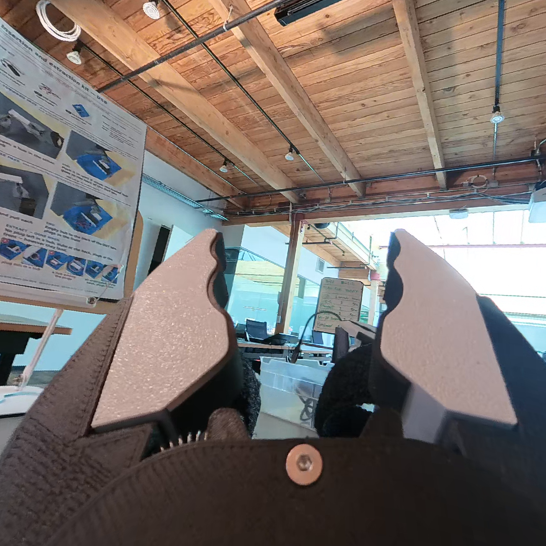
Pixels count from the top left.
Checking point <436, 201> against point <476, 102>, the farther from the camera turns out to be point <436, 201>.
Checking point <348, 108> against point <96, 18>, the farther from the camera turns out to be point <348, 108>.
Checking point <130, 110> against point <194, 289>, the farther from the camera turns out to be point <130, 110>.
Relative to the camera, point <200, 38> sits at a depth of 2.40 m.
